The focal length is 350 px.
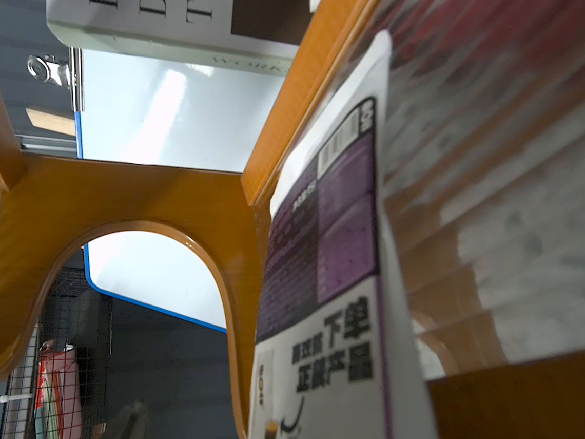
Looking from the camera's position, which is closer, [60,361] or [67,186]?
[67,186]

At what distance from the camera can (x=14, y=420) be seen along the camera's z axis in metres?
0.399

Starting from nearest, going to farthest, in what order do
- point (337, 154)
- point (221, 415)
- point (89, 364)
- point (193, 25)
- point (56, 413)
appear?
point (337, 154) < point (193, 25) < point (56, 413) < point (89, 364) < point (221, 415)

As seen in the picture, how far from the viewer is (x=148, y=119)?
0.283m

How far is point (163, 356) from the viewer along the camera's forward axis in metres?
0.518

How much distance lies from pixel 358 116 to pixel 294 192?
0.115 ft

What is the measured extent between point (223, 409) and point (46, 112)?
0.459m

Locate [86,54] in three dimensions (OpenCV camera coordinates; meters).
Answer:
(-0.164, -0.122, 0.254)

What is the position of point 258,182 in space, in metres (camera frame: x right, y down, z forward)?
(-0.021, -0.019, 0.194)

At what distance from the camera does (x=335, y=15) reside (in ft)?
0.431

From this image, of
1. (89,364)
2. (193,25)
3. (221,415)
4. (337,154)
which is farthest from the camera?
(221,415)

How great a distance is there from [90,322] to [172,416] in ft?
0.655

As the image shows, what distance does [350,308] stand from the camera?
7.3 centimetres

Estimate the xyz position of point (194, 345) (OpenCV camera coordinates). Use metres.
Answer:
(-0.163, 0.194, 0.545)

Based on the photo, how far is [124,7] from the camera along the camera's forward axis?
6.79 inches

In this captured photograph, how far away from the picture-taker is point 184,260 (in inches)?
14.26

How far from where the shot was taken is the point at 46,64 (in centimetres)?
25.2

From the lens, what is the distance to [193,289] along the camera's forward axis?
1.248ft

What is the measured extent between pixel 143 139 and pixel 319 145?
0.229 m

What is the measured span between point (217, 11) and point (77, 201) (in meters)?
0.123

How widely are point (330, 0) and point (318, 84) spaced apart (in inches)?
1.07

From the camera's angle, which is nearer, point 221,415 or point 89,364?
point 89,364

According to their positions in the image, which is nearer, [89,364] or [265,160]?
[265,160]
